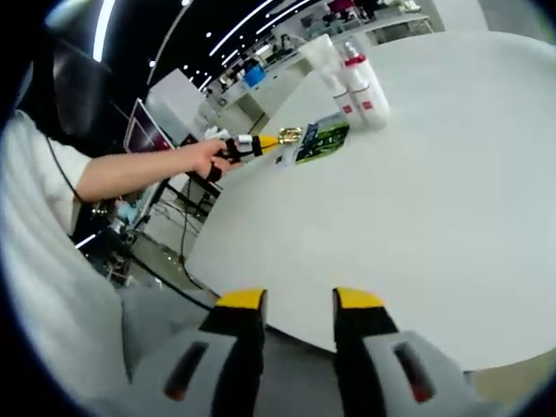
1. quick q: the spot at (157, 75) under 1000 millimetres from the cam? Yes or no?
no
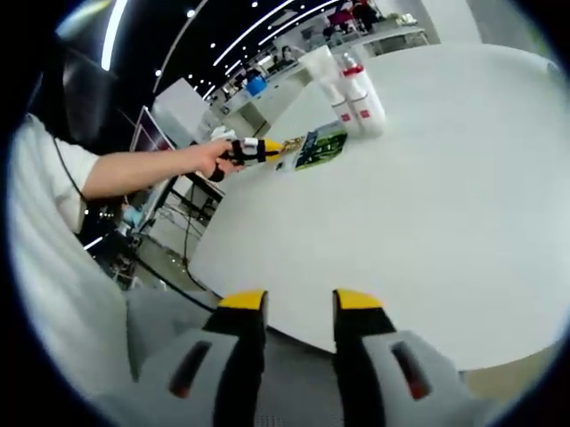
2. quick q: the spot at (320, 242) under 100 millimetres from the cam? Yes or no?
no
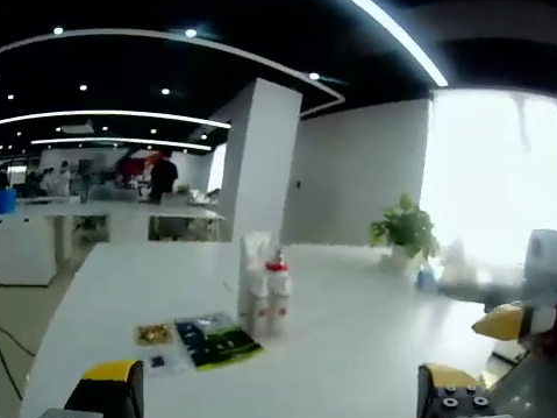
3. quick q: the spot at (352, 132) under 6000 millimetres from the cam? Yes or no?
yes
